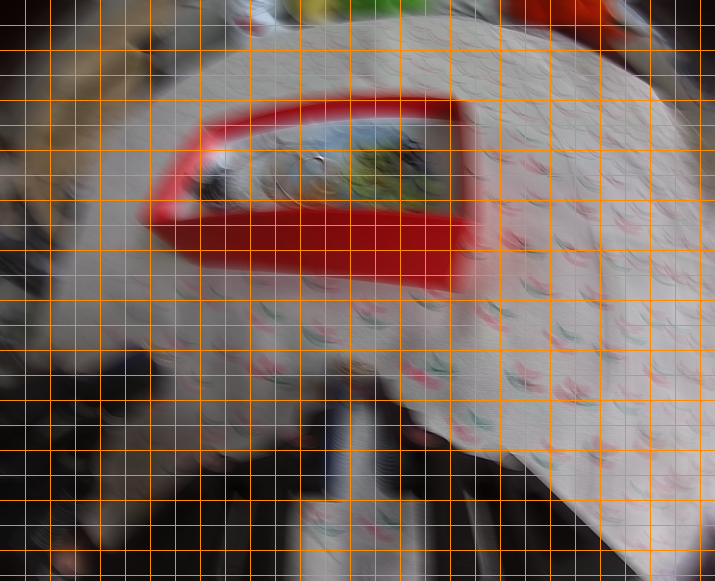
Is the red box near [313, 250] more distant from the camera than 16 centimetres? No.
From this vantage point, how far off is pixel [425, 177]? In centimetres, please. Around 9.8 centimetres.
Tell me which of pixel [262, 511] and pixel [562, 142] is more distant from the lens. Pixel [562, 142].
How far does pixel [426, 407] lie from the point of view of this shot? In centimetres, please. Around 11.5 centimetres.
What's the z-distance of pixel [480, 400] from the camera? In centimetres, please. Around 11.0 centimetres.
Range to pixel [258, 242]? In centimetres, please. Around 12.5 centimetres.
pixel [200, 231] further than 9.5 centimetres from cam Yes.
